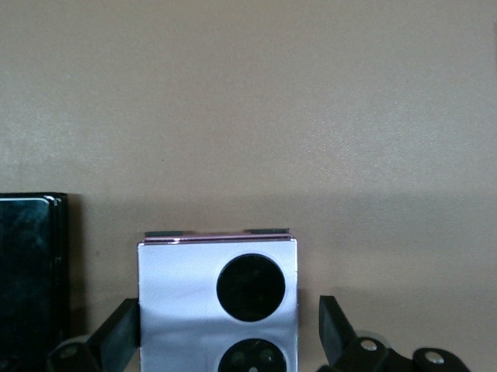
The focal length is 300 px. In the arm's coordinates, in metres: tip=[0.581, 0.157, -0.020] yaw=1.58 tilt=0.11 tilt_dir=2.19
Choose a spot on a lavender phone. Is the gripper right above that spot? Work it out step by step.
Lavender phone: pixel (217, 298)
Where the gripper would land: (232, 302)
Offset right in the image ≈ -0.007 m
Offset up in the image ≈ 0.013 m
Image right, in the arm's axes = (cos(yaw), sin(yaw)) = (cos(1.58), sin(1.58)) = (-0.009, 1.000)
Image up, in the arm's axes = (-sin(yaw), cos(yaw)) = (-1.000, -0.009)
Move = offset right · image right + offset up · image up = -0.007 · (-0.009, 1.000) + 0.013 · (-1.000, -0.009) = (-0.013, -0.007) m
New position = tip + move = (0.581, 0.157) + (-0.013, -0.007) = (0.568, 0.150) m
Length of the move = √((-0.013)² + (-0.007)²) = 0.015 m
Lined up (within 0.02 m)? 0.015 < 0.02, so yes
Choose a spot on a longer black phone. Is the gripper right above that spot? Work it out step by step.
Longer black phone: pixel (30, 280)
Where the gripper would land: (232, 302)
Offset right in the image ≈ -0.091 m
Offset up in the image ≈ 0.024 m
Image right, in the arm's axes = (cos(yaw), sin(yaw)) = (cos(1.58), sin(1.58)) = (-0.009, 1.000)
Image up, in the arm's axes = (-sin(yaw), cos(yaw)) = (-1.000, -0.009)
Move = offset right · image right + offset up · image up = -0.091 · (-0.009, 1.000) + 0.024 · (-1.000, -0.009) = (-0.023, -0.091) m
New position = tip + move = (0.581, 0.157) + (-0.023, -0.091) = (0.558, 0.066) m
Length of the move = √((-0.023)² + (-0.091)²) = 0.094 m
Lined up (within 0.02 m)? 0.094 ≥ 0.02, so no
